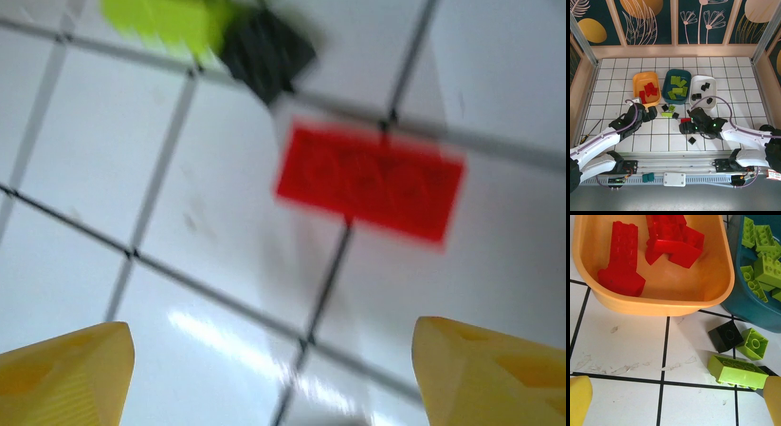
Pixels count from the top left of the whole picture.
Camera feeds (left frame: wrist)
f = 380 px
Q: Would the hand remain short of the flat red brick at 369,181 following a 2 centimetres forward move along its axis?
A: yes
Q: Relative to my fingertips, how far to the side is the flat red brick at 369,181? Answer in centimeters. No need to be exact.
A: 4 right
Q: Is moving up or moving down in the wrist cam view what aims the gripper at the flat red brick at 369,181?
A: up
